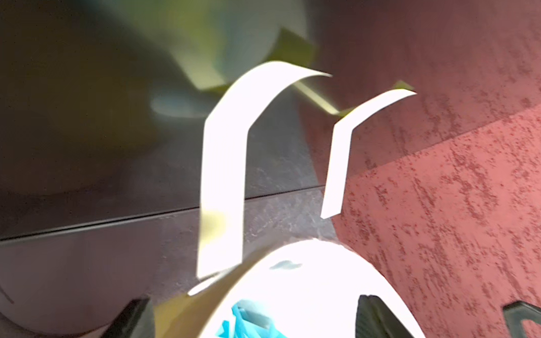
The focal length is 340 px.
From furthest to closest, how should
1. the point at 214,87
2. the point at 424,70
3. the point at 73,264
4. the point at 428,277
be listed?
the point at 428,277
the point at 73,264
the point at 424,70
the point at 214,87

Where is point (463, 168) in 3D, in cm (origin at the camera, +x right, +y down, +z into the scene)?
(38.0, -0.7, 70.2)

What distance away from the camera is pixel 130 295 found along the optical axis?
0.41m

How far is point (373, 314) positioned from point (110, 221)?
0.609ft

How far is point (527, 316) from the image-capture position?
0.28 metres

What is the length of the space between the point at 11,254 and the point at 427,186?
0.71 metres

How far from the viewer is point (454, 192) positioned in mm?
715

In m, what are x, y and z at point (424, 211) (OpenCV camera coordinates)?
(0.323, 0.077, 0.752)

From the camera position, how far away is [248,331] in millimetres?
270

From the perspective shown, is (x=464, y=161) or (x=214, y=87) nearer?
(x=214, y=87)

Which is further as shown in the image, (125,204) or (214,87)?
(125,204)

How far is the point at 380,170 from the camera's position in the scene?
2.627 ft

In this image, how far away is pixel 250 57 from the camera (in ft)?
0.26

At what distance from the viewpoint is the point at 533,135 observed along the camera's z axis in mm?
629

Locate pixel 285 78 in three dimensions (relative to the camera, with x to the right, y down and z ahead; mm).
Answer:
(4, -25, 98)

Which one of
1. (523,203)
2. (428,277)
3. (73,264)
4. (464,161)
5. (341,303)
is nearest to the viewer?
(341,303)

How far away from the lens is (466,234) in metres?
0.71

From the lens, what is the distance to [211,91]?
90mm

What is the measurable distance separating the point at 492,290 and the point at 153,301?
2.023ft

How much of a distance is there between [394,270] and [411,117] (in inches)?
26.28

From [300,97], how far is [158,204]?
0.15 meters

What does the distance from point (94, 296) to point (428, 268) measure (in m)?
0.64
